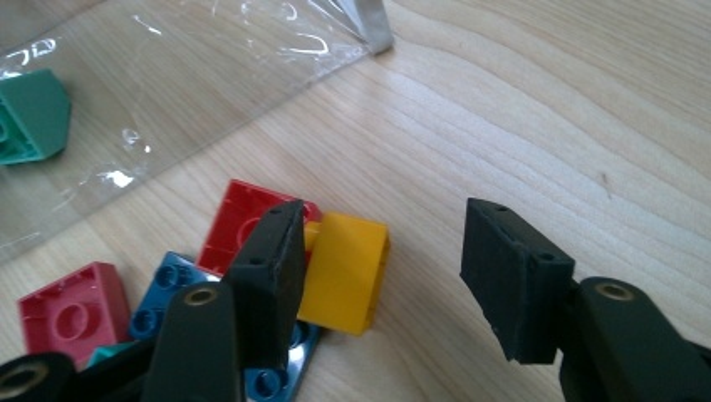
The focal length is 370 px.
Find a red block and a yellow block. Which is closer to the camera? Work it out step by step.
Red block: at (74, 314), depth ≈ 13.2 cm
Yellow block: at (351, 243), depth ≈ 10.4 cm
Compare the depths: 10.4 < 13.2
Answer: yellow block
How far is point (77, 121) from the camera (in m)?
0.165
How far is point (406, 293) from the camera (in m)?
0.127
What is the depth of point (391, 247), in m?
0.132
